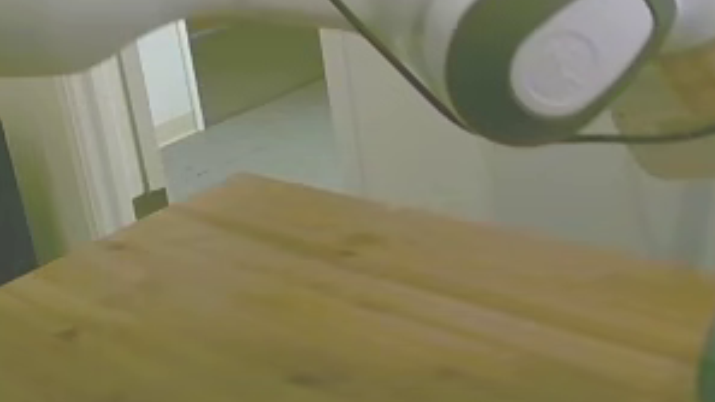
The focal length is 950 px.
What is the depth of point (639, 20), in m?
0.415
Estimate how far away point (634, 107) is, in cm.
54.7
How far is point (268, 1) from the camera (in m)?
0.497
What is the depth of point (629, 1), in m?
0.411
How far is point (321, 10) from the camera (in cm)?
51.2
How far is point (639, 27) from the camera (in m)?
0.416
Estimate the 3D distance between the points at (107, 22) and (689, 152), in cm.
34.3
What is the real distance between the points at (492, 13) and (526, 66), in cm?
2.7
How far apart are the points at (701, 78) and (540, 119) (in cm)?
9.7
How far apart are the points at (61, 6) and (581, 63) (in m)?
0.217
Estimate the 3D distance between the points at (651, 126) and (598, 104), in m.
0.148
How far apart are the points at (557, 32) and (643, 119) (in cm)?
17.0
